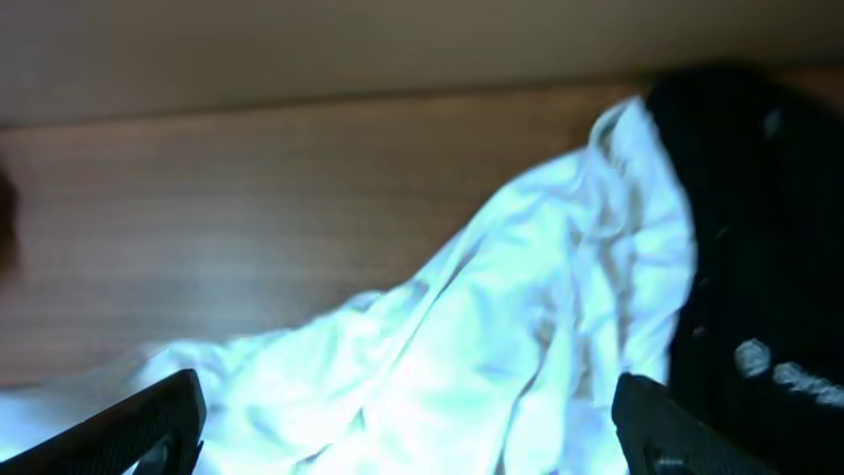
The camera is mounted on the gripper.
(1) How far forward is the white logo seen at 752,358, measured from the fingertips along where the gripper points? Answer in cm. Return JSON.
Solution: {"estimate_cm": 15.0}
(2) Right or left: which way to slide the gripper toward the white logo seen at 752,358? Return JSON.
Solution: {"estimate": "right"}
